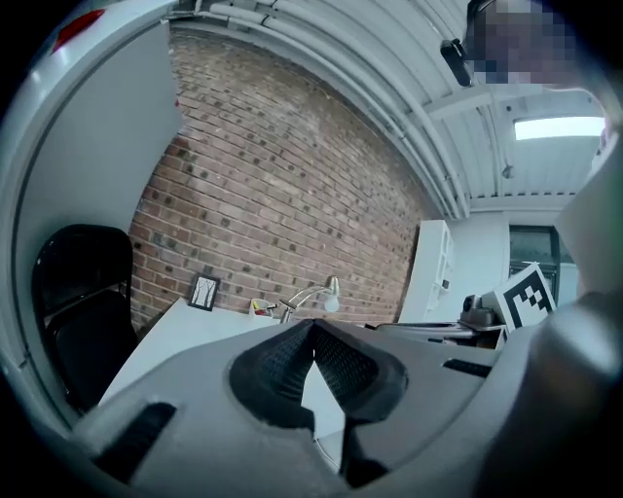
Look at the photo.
Could you work out the distance between the point at (274, 175) and the point at (287, 251) in cm? No need to be exact. -> 40 cm
Could you work out the distance between the point at (237, 122) and the point at (274, 143) in cm? No need to be exact. -> 23 cm
Could you work out the distance between the point at (291, 158) and the point at (361, 313) in cm? No need to be exact. -> 119 cm
Next: depth of the point at (431, 209) minus depth of the point at (291, 158). Report lengths in cm. No need to be exact. -> 99 cm
Judging by depth only, is the point at (361, 313) nearer to the viewer than the point at (237, 122)? Write 1 for yes and 0 for no. -> 0
